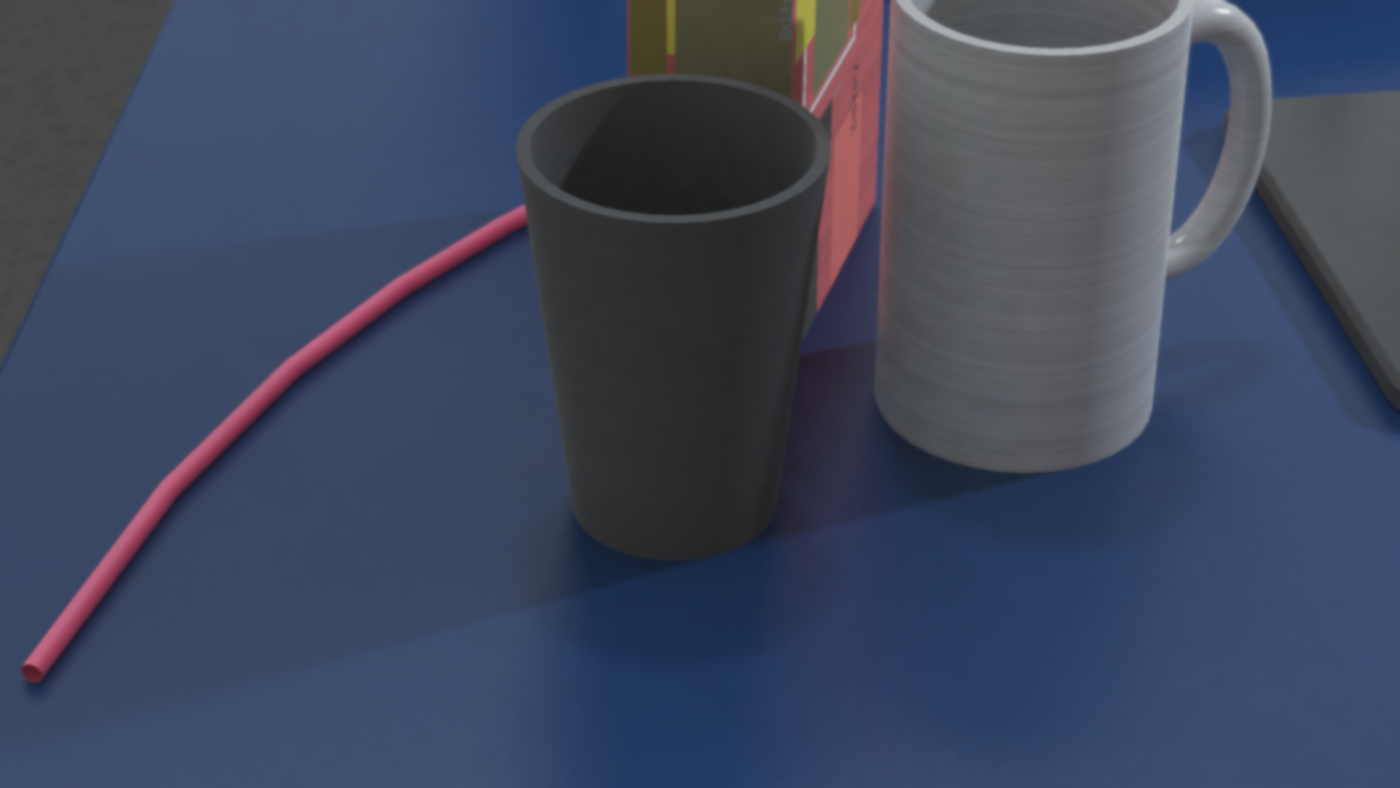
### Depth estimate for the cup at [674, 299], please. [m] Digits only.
0.613

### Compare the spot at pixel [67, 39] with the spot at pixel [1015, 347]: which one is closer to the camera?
spot at pixel [1015, 347]

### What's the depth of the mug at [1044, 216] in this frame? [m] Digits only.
0.652

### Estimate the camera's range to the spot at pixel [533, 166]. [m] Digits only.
0.621

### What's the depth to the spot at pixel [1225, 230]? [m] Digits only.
0.721

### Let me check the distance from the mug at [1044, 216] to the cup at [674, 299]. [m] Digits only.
0.093

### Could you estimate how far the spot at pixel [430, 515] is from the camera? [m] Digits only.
0.674

